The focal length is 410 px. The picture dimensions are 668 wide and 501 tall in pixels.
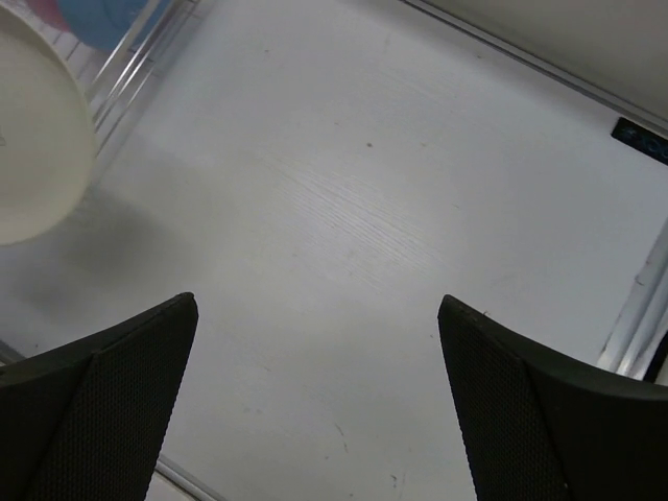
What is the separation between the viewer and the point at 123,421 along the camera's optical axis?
97 mm

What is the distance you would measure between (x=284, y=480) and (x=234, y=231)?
1.051 ft

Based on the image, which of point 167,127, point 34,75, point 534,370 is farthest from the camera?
point 167,127

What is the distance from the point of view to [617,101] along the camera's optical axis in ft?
1.838

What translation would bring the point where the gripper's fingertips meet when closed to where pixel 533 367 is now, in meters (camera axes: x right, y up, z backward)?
(0.046, -0.006, 0.068)

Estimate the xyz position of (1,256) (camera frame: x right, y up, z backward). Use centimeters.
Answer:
(-45.5, 0.1, -55.3)

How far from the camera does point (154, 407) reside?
0.114m

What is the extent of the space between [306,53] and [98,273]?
16.60 inches

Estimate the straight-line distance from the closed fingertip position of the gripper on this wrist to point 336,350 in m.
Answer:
0.382

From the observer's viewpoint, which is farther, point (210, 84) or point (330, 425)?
point (210, 84)

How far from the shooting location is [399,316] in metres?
0.522

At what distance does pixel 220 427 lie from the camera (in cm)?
50.8

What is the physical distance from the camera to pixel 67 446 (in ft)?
0.253

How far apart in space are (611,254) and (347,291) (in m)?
0.347

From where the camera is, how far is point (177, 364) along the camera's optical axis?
131 millimetres

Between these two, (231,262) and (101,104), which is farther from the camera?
(101,104)

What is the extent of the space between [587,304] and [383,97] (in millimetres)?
384

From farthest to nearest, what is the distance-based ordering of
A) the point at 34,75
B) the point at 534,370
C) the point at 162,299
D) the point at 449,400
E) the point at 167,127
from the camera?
the point at 167,127 → the point at 162,299 → the point at 449,400 → the point at 34,75 → the point at 534,370

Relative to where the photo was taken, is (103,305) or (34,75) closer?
(34,75)

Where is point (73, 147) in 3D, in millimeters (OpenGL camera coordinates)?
(-218, 91, -338)

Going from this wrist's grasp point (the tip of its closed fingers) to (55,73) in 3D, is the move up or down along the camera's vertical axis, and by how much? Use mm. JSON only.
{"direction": "up", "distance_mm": 161}

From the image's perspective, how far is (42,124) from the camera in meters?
0.331

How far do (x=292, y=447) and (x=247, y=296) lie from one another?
0.195 m

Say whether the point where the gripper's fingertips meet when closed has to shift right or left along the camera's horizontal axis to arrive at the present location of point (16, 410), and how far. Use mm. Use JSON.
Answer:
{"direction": "left", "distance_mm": 45}

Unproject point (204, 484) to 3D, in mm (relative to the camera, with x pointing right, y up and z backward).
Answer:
(-160, -280, -497)

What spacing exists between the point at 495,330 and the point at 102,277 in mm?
562

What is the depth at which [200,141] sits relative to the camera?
570 mm
